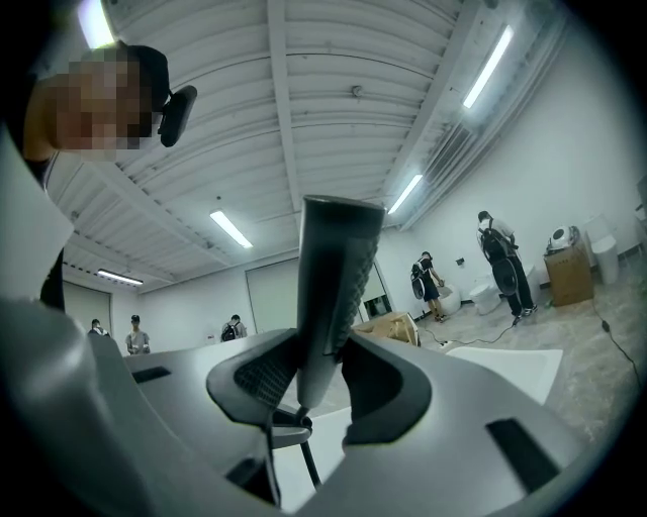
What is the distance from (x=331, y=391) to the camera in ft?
5.806

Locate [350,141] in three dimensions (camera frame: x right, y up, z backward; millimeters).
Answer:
(340, 1454, -1655)

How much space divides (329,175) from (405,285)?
324.7cm

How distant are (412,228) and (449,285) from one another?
188.4 centimetres

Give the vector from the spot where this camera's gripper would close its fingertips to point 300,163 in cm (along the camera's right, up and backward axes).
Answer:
(-28.5, 126.3, -168.0)

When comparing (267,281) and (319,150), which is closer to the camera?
(319,150)

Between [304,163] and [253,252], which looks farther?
[253,252]

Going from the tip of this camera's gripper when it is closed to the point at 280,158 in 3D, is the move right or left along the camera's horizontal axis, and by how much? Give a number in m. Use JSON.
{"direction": "left", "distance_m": 0.511}

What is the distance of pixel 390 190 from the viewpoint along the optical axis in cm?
253.1

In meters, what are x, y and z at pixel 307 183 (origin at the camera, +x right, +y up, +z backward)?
(-0.234, 1.105, -2.164)

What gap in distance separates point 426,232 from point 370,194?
2.079 metres

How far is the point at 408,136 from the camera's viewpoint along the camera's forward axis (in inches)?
64.51

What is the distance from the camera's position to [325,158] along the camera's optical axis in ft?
5.950

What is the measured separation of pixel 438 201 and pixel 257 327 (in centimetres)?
523.8

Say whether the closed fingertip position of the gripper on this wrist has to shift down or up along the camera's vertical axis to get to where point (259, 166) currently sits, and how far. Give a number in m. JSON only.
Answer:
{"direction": "up", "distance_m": 1.161}

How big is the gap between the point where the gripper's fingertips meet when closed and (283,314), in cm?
377.9

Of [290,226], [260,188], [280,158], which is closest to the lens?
[280,158]

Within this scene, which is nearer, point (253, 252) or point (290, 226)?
point (290, 226)

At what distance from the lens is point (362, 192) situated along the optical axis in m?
2.711

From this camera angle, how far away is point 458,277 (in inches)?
114.43

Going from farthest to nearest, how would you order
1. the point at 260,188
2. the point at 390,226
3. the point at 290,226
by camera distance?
the point at 390,226 > the point at 290,226 > the point at 260,188

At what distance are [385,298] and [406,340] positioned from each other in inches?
81.09

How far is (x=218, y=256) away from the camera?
2.987 m

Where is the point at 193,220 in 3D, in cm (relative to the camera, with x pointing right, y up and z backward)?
(-207.5, 57.6, -198.3)

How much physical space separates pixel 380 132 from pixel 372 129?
144 mm

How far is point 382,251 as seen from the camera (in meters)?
3.976

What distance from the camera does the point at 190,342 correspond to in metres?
2.970
